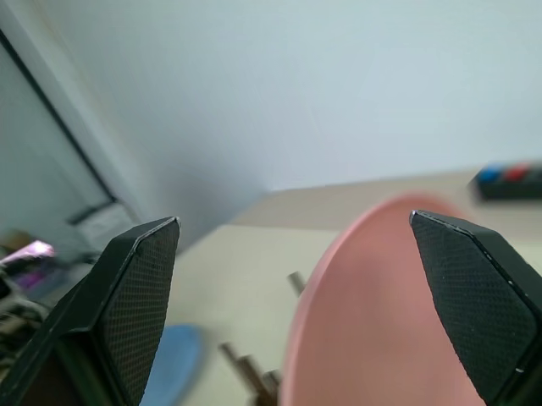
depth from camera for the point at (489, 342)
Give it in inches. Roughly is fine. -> 3
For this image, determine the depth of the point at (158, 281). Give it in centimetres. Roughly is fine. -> 8
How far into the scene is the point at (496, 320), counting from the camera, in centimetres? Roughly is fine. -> 7
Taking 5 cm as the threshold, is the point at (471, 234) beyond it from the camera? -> Yep
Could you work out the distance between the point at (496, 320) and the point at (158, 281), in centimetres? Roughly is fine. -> 7
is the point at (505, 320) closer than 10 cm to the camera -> Yep
